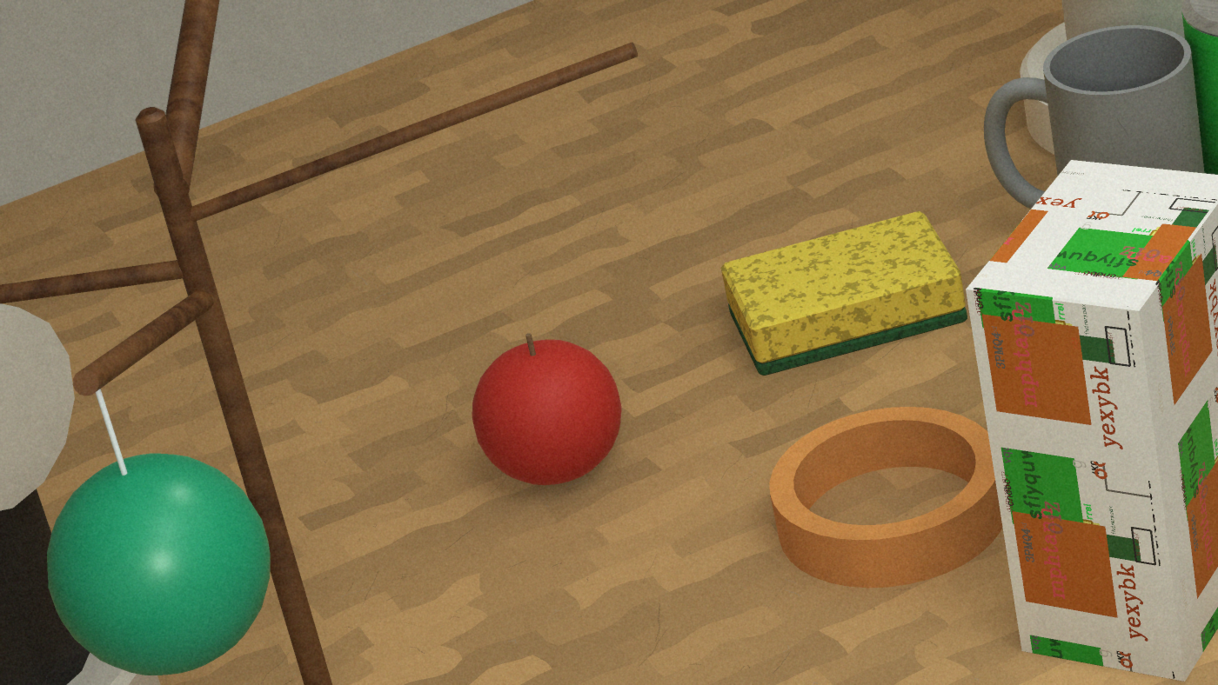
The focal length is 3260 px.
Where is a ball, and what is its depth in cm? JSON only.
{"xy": [158, 564], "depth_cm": 94.8}
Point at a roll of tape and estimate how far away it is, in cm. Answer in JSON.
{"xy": [893, 542], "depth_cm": 130.8}
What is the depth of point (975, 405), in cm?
142.1
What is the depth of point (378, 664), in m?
1.341
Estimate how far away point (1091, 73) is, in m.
1.485
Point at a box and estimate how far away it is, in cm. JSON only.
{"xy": [1107, 415], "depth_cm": 118.0}
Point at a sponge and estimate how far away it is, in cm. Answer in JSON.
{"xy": [843, 293], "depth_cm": 147.0}
